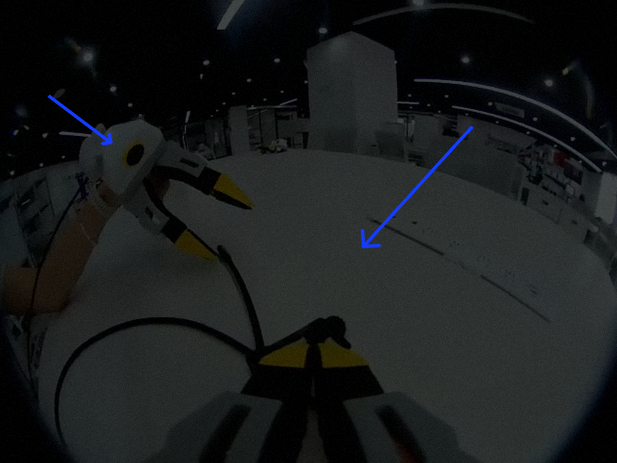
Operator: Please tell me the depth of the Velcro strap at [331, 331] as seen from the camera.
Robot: About 12.9 cm from the camera.
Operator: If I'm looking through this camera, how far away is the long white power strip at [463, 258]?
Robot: Depth: 18.7 cm.
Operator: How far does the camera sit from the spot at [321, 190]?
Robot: 41.7 cm or so.
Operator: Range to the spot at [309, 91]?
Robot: That's 258.2 cm.
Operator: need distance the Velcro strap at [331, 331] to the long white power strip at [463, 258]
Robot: Best guess: 17.8 cm.
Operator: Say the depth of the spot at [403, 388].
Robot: I'd say 9.1 cm.
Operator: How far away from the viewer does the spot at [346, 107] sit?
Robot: That's 223.6 cm.
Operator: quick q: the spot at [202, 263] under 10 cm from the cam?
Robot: No
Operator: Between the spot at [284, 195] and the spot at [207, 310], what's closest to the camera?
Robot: The spot at [207, 310] is closest.
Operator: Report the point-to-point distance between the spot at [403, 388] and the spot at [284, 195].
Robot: roughly 37.7 cm
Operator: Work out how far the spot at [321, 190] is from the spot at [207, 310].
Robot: It comes to 33.5 cm.
